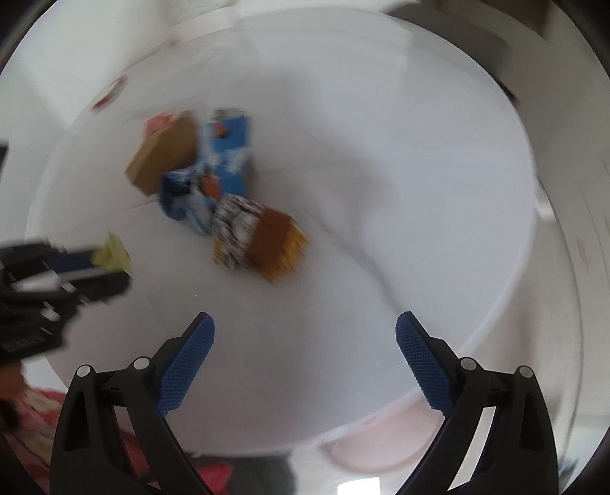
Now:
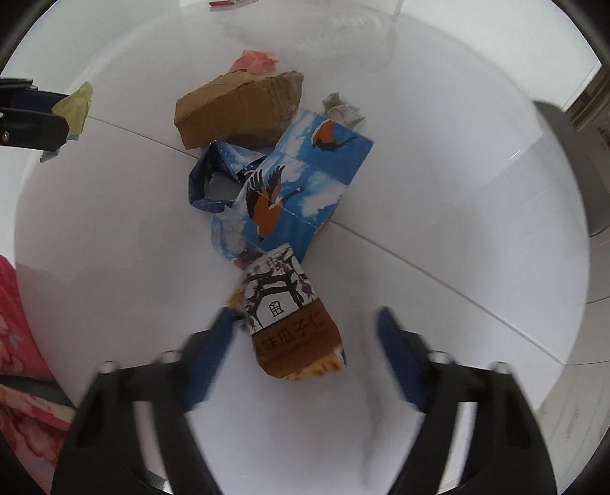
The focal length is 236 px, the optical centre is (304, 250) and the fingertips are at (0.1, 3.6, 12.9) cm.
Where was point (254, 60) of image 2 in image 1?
[157, 122]
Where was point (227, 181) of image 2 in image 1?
[182, 196]
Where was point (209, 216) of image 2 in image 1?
[185, 218]
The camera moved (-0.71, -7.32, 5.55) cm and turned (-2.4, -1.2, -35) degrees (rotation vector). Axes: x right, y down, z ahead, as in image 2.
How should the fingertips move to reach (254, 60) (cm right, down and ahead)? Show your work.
Same point in image 1: (157, 122)
Lens distortion: too large to triangulate
Depth by eye ≈ 17.8 cm
Right of the camera ≈ -5.1 cm
Down from the camera ≈ -19.6 cm
From the fingertips = (right, down, depth) - fingertips = (-5.1, -19.6, 17.8) - (0.1, 3.6, 12.9) = (-5.2, -23.2, 4.9) cm
Between the fingers? no
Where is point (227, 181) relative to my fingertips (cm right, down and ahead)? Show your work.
Same point in image 1: (182, 196)
Lens distortion: too large to triangulate
Depth by eye ≈ 13.7 cm
Right of the camera ≈ -4.8 cm
Down from the camera ≈ -4.3 cm
From the fingertips = (right, down, depth) - fingertips = (-4.8, -4.3, 13.7) - (0.1, 3.6, 12.9) = (-4.9, -7.9, 0.8) cm
Between the fingers? no
